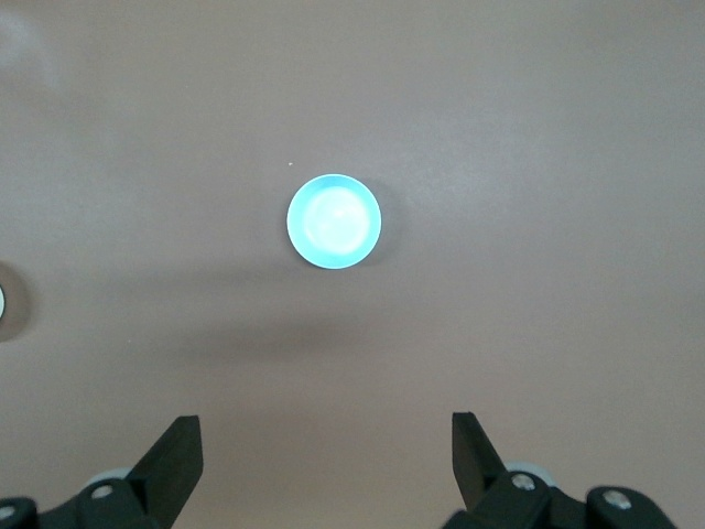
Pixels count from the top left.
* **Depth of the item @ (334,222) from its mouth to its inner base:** 2.7 centimetres
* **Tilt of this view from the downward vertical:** 7 deg
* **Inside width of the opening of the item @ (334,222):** 11.2 centimetres
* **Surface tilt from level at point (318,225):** 2 deg
